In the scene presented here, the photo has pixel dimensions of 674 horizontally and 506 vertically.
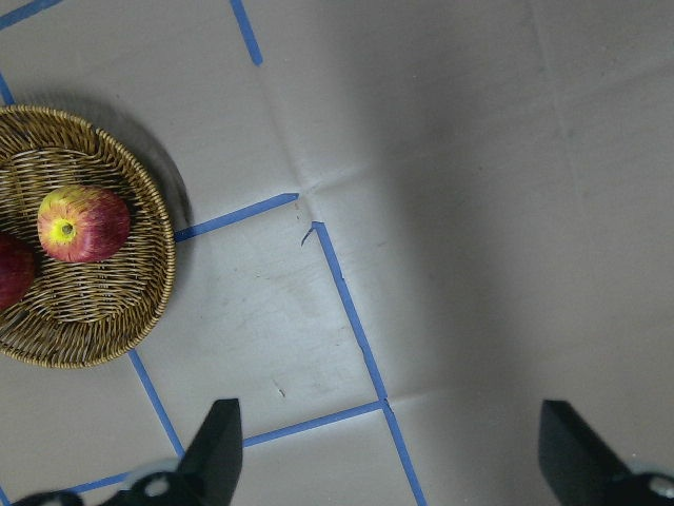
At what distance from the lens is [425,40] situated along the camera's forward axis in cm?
42.7

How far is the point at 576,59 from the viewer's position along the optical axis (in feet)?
1.390

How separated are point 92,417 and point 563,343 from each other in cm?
51.2

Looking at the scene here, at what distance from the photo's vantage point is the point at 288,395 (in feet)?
1.711

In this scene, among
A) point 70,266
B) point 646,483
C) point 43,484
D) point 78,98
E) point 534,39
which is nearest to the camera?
point 646,483

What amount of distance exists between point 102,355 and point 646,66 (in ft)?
1.882

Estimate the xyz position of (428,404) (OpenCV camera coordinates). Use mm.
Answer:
(91, 160, 514)

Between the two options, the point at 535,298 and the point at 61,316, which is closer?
the point at 535,298

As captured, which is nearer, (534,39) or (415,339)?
(534,39)

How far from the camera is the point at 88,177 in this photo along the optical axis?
47.4 centimetres

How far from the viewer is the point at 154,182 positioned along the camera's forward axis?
18.67 inches

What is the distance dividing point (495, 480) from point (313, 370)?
9.24 inches

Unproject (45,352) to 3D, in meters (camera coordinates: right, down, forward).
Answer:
(-0.302, 0.102, 0.495)

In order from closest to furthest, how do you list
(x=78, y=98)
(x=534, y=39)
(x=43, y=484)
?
(x=534, y=39) < (x=78, y=98) < (x=43, y=484)

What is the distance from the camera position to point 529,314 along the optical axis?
482 mm

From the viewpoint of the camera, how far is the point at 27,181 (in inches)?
18.70

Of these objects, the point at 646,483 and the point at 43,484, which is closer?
the point at 646,483

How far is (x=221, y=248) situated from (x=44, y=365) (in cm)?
21.3

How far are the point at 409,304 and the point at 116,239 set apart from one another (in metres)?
0.284

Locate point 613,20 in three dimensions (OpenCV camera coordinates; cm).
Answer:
(23.2, -19.8, 41.5)

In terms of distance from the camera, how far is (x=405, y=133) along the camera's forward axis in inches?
17.63

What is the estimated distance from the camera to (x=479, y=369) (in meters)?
0.500

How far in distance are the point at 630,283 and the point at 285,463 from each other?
404 mm
